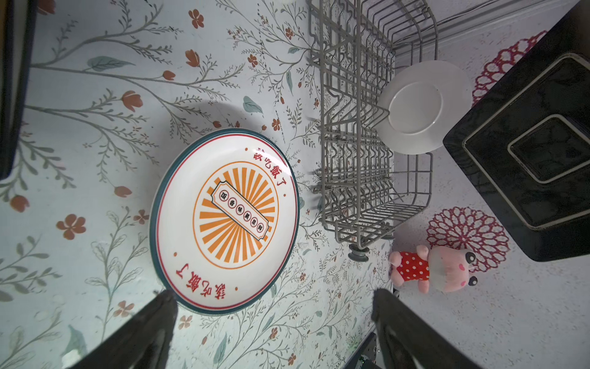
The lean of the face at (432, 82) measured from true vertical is 18 degrees.
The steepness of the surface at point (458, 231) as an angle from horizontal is 89 degrees.
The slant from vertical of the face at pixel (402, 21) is 6 degrees.
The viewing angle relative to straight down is 47 degrees.
